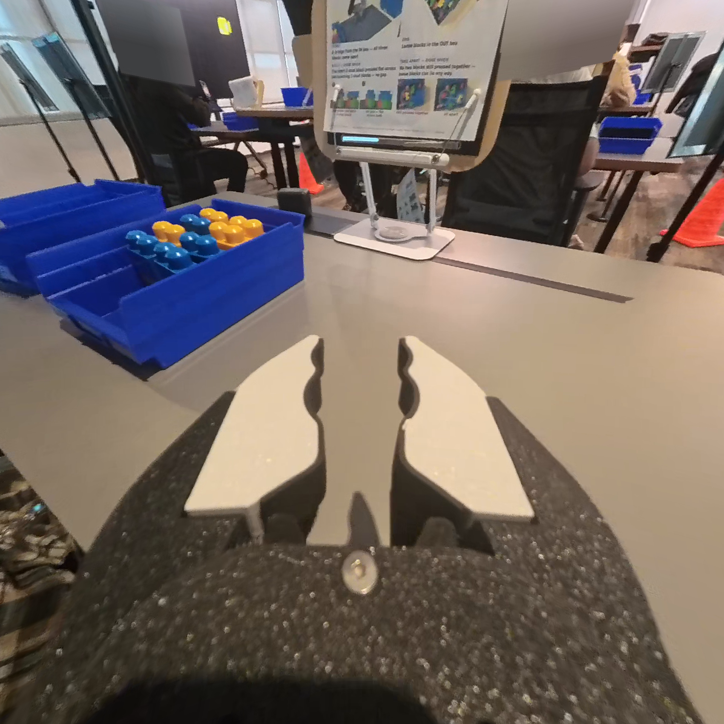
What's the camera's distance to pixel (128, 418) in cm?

31

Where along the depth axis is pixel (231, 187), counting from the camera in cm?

254

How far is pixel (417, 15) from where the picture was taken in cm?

42

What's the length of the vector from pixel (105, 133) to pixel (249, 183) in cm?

194

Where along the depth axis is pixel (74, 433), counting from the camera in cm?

30

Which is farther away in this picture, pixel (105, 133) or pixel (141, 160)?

pixel (105, 133)

